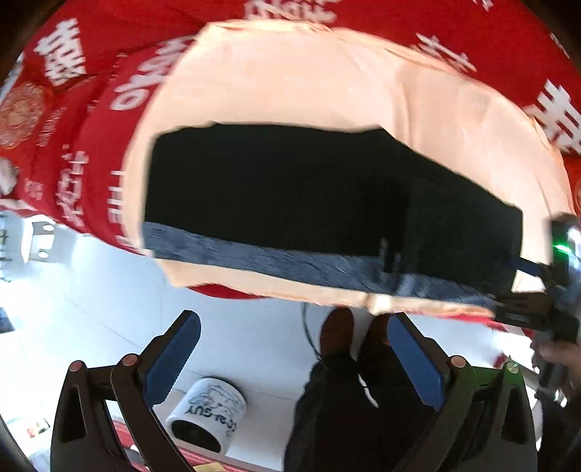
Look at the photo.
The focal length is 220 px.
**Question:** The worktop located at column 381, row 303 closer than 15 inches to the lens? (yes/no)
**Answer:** yes

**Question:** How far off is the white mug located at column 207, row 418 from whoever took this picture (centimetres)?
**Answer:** around 47.1 centimetres

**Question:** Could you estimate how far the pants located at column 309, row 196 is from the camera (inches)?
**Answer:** around 8.7 inches

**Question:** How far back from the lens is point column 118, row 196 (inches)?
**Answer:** around 11.5 inches

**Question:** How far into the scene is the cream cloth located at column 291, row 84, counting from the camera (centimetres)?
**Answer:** around 26.3 centimetres

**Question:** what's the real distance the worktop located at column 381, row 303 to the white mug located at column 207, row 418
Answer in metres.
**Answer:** around 0.588 metres

